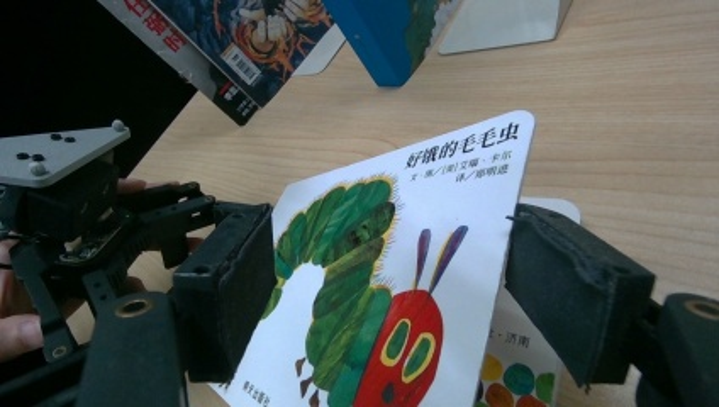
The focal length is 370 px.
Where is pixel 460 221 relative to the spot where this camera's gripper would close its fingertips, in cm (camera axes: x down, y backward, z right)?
(-0.1, 0.9, 2.0)

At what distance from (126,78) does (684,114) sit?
2.860 feet

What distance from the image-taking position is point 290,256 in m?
0.202

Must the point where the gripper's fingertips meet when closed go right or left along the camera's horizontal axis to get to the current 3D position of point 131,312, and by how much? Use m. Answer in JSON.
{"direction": "left", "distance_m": 0.048}

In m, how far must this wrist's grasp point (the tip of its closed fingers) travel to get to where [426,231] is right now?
0.013

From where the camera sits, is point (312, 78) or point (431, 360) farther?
point (312, 78)

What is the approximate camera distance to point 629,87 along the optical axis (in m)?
0.175

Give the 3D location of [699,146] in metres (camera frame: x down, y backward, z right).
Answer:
(-0.022, -0.145, 0.135)

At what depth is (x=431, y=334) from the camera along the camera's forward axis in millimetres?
90

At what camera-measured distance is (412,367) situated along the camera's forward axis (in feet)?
0.300

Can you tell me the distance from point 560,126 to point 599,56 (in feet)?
0.160

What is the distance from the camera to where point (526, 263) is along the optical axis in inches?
3.40

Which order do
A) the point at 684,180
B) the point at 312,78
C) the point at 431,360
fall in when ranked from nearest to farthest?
1. the point at 431,360
2. the point at 684,180
3. the point at 312,78

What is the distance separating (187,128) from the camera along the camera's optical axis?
0.499 m

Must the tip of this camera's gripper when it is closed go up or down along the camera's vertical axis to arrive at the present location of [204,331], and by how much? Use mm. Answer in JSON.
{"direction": "down", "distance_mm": 17}

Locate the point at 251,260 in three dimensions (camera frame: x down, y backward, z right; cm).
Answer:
(1.2, -8.0, -2.3)

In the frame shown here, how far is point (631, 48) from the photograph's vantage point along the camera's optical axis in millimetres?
186

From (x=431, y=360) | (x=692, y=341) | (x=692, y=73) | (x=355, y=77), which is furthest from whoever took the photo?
(x=355, y=77)

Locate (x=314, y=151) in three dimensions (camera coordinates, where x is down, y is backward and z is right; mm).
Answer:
(-41, -294, -35)

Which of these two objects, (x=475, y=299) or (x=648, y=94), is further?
(x=648, y=94)

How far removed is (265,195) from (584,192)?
0.222 metres

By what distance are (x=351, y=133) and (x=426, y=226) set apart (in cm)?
17.6

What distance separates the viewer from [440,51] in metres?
0.273

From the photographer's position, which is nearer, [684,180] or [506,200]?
[506,200]

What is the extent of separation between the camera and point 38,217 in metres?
0.180
